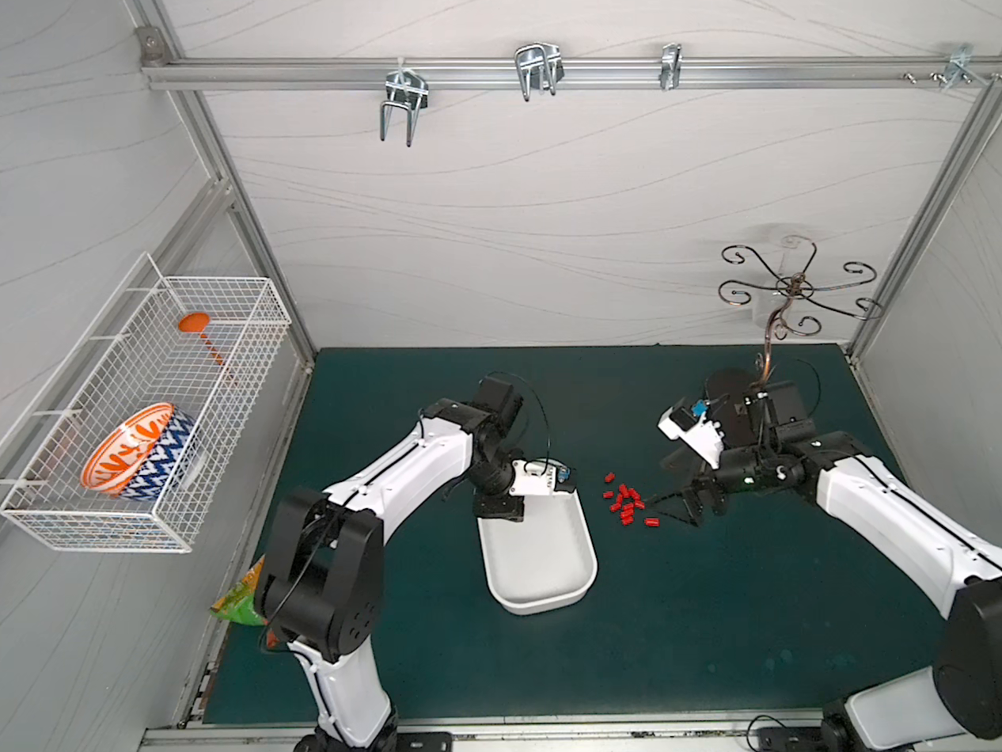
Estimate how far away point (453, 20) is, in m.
0.79
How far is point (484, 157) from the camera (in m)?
0.94
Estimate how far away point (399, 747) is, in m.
0.76
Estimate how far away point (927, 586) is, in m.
0.50
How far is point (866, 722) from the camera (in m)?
0.64
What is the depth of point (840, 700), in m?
0.66
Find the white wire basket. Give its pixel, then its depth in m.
(130, 446), 0.662 m
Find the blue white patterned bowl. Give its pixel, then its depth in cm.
(165, 468), 59.7 cm
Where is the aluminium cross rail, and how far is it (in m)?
(158, 71), 0.779 m
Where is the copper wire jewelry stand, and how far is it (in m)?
(795, 293), 0.883 m
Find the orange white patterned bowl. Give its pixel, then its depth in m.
(138, 461), 0.584 m
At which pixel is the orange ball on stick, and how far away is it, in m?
(194, 323), 0.813 m
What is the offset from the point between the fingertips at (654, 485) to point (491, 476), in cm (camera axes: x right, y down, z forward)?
-22.5, -1.9, -4.9
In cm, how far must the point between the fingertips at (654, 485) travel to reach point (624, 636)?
23.6
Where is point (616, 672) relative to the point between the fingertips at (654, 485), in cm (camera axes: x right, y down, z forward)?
-5.1, 27.1, 1.4
